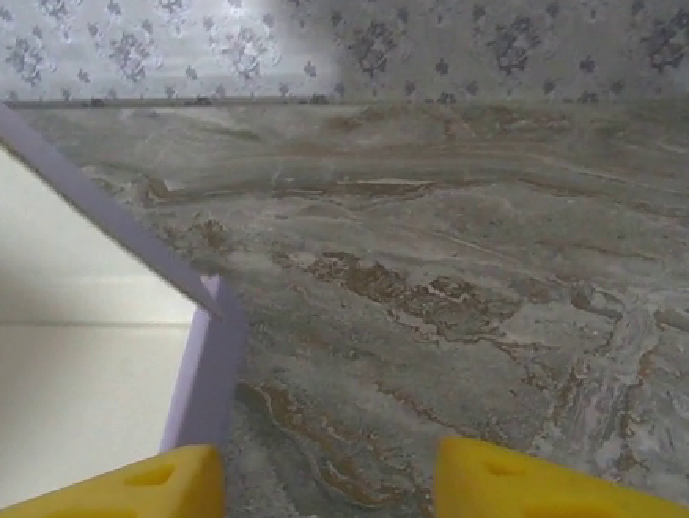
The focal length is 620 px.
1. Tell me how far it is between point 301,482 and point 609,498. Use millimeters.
That's roughly 213 millimeters.
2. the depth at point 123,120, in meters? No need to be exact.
It's about 0.54 meters away.
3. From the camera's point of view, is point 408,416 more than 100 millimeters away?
Yes.
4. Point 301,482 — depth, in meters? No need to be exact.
Estimated at 0.27 meters.
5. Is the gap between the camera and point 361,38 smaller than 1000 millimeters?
Yes.
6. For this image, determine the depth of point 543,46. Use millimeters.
Depth: 492 millimeters.
